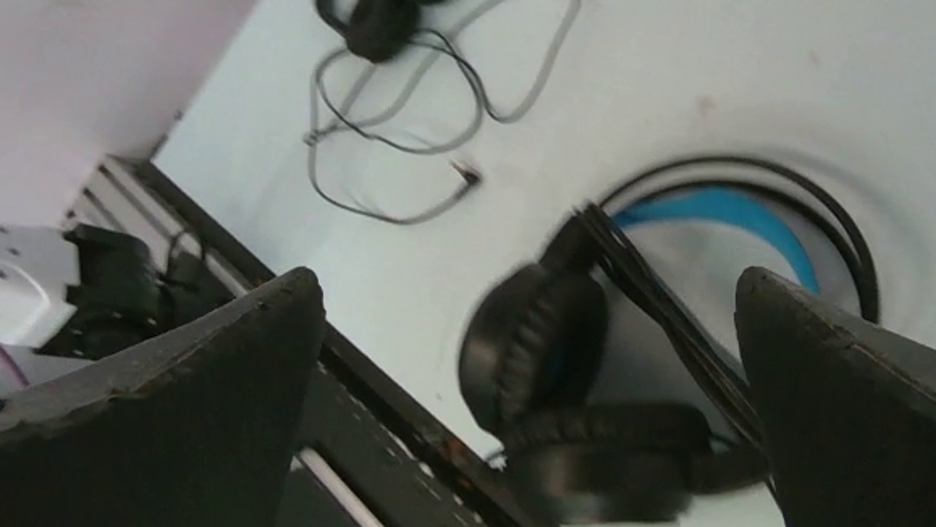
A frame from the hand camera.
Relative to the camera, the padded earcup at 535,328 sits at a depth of 34.5 centimetres.
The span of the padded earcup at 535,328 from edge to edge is 7.7 centimetres.
